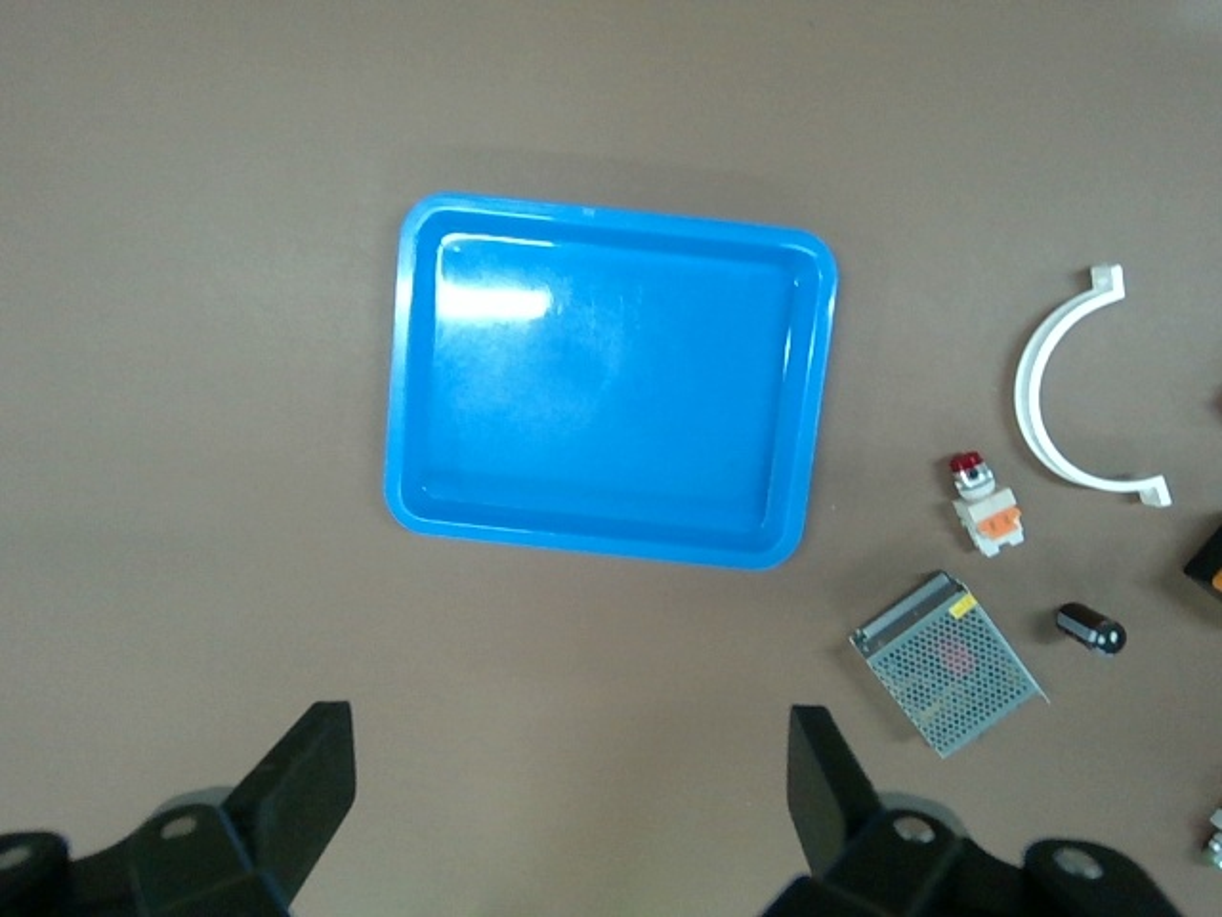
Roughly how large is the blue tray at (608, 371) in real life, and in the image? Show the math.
Physical size ≈ 33.3 cm
Edges: (392, 358), (819, 404)
Apparent size = sqrt((819 - 392)^2 + (404 - 358)^2) = 429 px
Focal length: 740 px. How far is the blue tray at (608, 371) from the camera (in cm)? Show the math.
Distance from the camera = focal length * physical size / apparent size = 740 * 33.3 / 429 = 57.4 cm
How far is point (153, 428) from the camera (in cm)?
60.6
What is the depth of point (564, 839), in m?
0.657
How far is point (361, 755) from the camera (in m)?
0.647
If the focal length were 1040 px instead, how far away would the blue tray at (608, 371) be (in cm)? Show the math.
Distance from the camera = focal length * physical size / apparent size = 1040 * 33.3 / 429 = 80.7 cm
